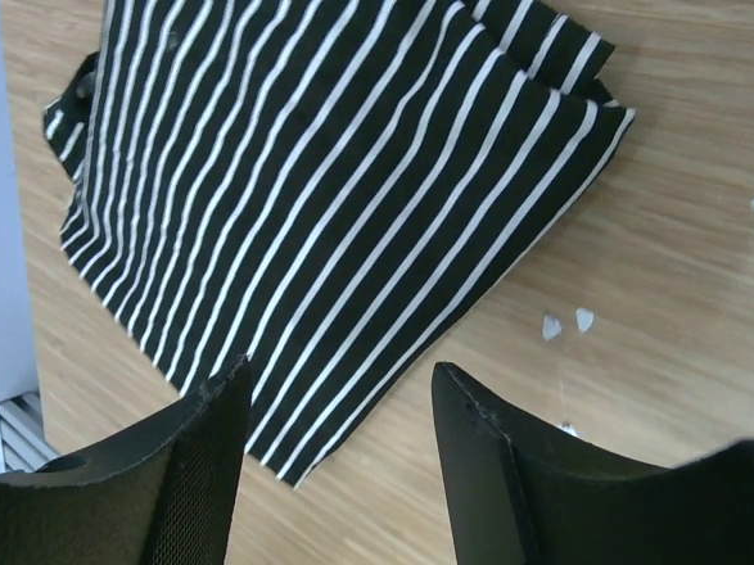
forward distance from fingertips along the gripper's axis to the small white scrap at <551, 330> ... 0.6 inches
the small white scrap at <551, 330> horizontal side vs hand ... right
